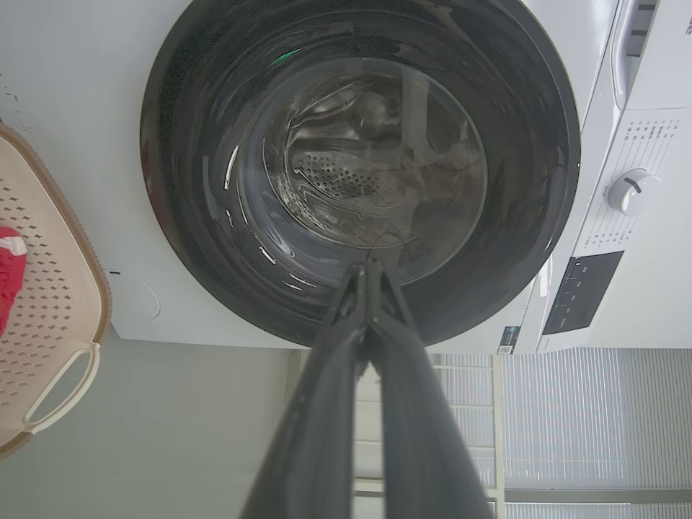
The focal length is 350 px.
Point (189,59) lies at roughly 35.4 centimetres from the camera.
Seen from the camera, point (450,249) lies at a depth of 47.3 centimetres.
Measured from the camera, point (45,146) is 46.5 centimetres away.
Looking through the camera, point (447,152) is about 42.6 centimetres away.
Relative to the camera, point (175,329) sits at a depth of 64.3 centimetres.
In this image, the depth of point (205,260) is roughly 48.2 centimetres.
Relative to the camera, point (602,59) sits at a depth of 33.0 centimetres.
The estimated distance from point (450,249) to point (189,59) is 36.9 centimetres.
